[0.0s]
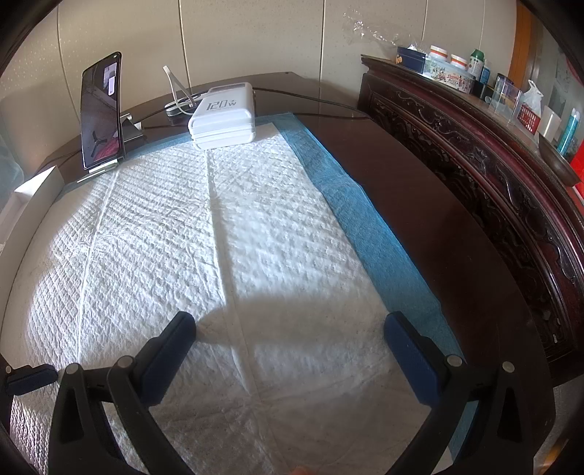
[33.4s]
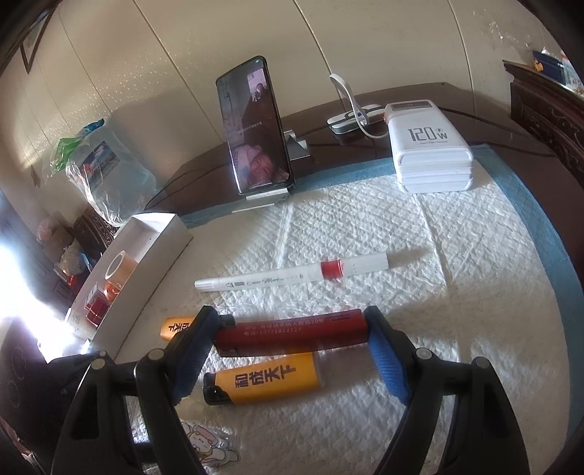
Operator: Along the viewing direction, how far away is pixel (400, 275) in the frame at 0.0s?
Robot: 5.0 inches.
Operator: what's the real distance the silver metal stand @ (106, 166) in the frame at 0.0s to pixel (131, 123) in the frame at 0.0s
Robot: 3.4 inches.
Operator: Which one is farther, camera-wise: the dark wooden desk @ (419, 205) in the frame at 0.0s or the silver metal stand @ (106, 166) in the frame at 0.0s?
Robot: The silver metal stand.
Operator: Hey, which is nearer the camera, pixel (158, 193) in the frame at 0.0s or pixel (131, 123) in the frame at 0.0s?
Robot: Pixel (158, 193) in the frame at 0.0s.
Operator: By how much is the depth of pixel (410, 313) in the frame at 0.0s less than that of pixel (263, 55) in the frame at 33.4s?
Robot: 12.0 inches.
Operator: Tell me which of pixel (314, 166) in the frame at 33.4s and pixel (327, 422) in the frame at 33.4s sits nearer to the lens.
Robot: Pixel (327, 422) in the frame at 33.4s.
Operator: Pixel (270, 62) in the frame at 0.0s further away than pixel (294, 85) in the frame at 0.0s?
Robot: Yes.
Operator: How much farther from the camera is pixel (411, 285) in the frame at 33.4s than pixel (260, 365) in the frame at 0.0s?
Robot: 0.9 inches.
